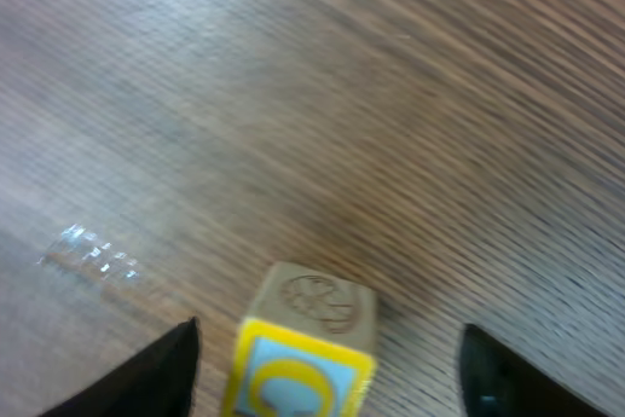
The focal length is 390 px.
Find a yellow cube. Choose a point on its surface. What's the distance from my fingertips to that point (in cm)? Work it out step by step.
Where the fingertips would meet: pixel (328, 342), depth ≈ 9.5 cm
Yellow cube: pixel (304, 363), depth ≈ 8.1 cm
Forward = object depth - fingertip depth = 8.1 - 9.5 = -1.4 cm
Right of the fingertips ≈ -0.5 cm
Down from the fingertips ≈ -0.1 cm
Total distance = sqrt(forward^2 + right^2 + down^2) = sqrt((-1.4)^2 + (-0.5)^2 + (-0.1)^2) = 1.5 cm
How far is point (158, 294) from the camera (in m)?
0.118
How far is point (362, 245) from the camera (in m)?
0.106
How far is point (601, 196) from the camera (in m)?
0.095
